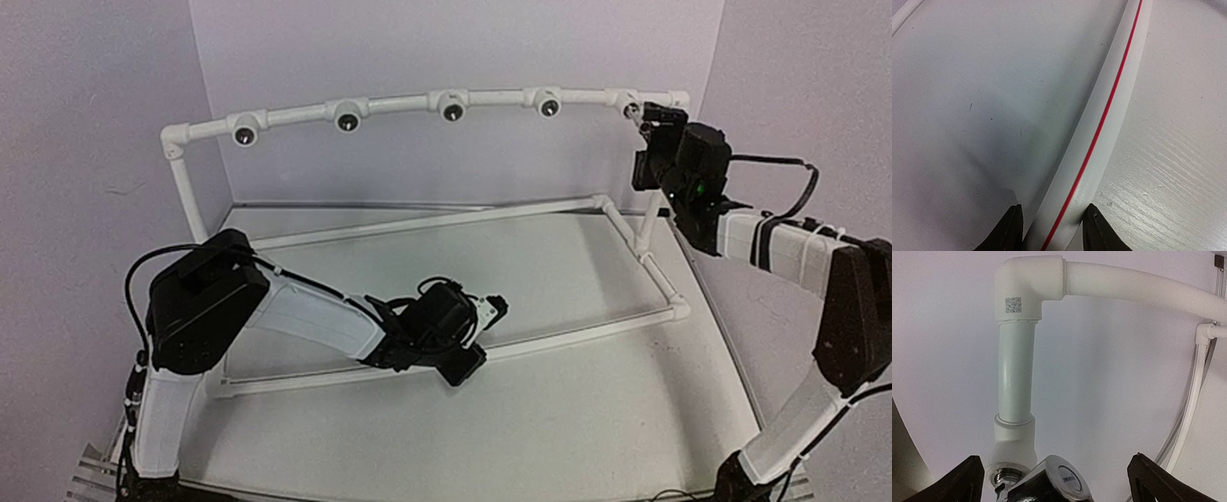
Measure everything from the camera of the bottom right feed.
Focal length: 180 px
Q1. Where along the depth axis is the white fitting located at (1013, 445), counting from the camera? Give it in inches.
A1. It's roughly 5 in from the lens.

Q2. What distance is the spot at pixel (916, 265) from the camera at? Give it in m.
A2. 0.26 m.

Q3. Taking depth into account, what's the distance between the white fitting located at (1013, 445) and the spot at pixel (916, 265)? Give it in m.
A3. I get 0.43 m.

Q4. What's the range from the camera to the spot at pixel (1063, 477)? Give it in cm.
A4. It's about 7 cm away.

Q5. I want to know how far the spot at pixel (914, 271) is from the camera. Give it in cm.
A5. Maybe 27 cm.

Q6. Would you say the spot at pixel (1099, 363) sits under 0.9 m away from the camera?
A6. Yes

